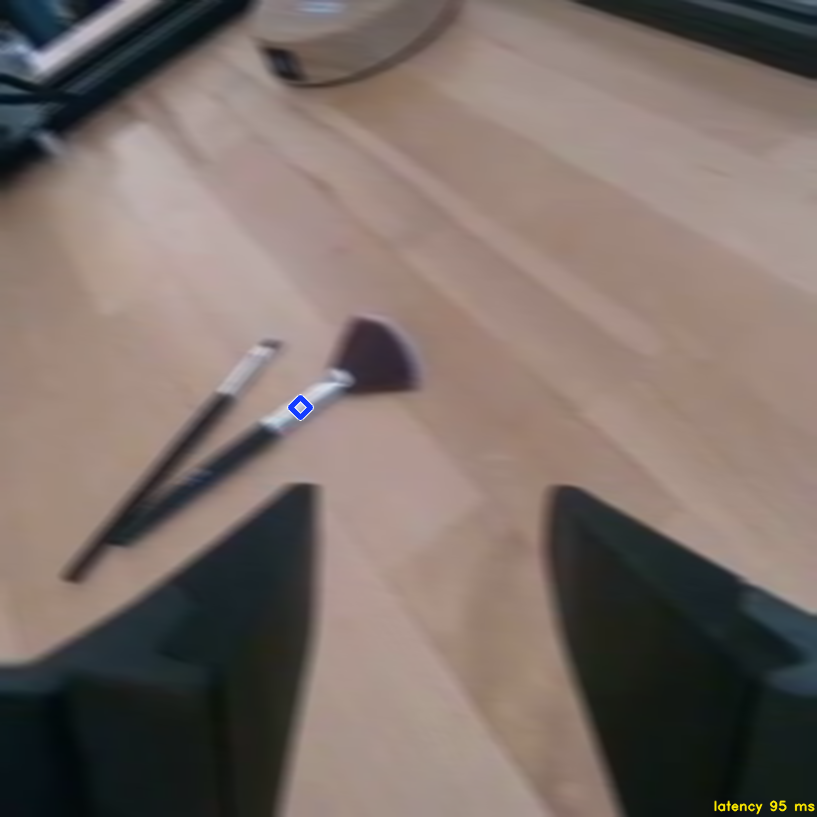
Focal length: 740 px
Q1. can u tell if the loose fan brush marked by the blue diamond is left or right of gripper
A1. left

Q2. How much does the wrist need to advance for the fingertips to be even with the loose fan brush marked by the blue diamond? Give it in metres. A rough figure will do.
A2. 0.21 m

